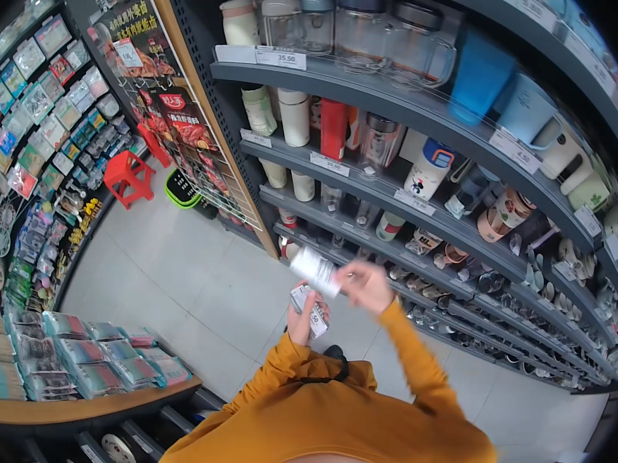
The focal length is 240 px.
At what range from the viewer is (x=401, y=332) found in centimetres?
36.3

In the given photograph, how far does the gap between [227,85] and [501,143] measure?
0.56 meters

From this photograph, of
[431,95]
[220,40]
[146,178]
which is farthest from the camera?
[146,178]

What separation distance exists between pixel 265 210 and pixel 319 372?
0.82 m

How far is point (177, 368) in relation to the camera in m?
1.10

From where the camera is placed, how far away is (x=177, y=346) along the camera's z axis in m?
1.44

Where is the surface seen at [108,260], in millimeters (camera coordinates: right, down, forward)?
(-1940, 270, 1674)

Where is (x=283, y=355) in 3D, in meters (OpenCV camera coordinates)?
(-0.044, 0.224, 0.385)

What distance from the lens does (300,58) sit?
311mm

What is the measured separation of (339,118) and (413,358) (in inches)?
18.88

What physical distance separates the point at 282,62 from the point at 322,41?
0.11m

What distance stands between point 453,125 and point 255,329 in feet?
5.09

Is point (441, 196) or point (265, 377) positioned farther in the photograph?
point (441, 196)

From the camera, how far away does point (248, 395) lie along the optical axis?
1.186ft

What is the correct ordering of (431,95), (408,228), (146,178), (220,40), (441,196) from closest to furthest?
(431,95) → (220,40) → (441,196) → (408,228) → (146,178)

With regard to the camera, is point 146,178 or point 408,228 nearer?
point 408,228

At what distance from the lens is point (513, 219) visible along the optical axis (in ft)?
1.19

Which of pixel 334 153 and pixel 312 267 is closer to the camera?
pixel 312 267

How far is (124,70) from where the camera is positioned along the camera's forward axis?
418 millimetres

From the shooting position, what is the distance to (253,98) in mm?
492

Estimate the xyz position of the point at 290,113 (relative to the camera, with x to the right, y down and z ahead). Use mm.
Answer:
(-40, -278, 505)

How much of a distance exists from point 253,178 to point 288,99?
1.286 ft

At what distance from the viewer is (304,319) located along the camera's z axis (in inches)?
16.03
